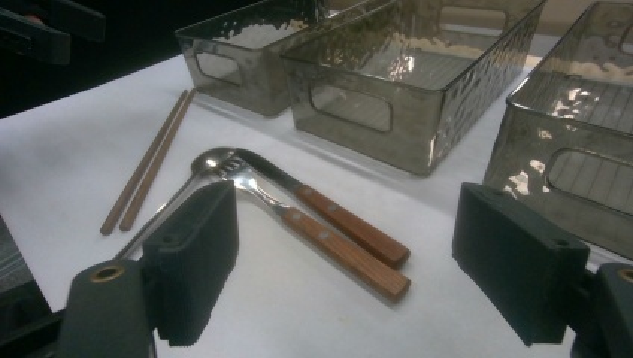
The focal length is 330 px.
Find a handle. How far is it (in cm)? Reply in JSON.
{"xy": [387, 281], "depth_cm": 18.5}
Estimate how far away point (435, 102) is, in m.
0.221
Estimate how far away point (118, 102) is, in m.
0.431
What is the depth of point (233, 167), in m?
0.275
